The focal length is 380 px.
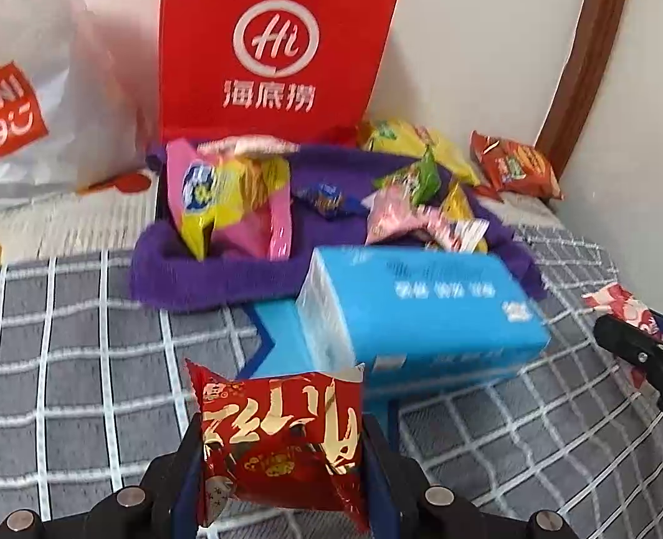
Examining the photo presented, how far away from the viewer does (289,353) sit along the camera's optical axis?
24.0cm

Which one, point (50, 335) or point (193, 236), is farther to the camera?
point (193, 236)

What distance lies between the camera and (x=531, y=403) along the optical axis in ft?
0.843

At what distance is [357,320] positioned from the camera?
19.9 centimetres

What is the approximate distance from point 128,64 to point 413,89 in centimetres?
40.3

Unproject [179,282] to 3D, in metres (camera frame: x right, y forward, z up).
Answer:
(-0.093, 0.224, -0.006)

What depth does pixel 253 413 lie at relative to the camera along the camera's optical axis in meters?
0.099

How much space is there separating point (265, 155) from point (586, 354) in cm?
34.7

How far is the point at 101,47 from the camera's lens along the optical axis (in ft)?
0.918

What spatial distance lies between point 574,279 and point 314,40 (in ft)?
1.338

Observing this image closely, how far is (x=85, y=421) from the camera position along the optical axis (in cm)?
16.7

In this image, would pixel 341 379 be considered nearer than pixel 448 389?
Yes

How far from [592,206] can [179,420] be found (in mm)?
763

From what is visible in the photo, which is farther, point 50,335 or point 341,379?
point 50,335

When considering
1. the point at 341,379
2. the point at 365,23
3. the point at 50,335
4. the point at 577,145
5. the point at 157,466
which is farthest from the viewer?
the point at 577,145

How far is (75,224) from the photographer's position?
0.289 metres

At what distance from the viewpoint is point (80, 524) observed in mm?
57

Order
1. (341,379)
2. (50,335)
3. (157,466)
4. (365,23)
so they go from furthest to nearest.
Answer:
1. (365,23)
2. (50,335)
3. (341,379)
4. (157,466)

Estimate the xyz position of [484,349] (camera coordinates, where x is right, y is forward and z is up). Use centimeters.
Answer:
(9.3, 21.4, -4.5)

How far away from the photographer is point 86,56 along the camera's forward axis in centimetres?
25.2

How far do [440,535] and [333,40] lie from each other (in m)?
0.405

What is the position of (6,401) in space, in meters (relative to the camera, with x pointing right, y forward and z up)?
(-0.192, 0.156, -0.072)
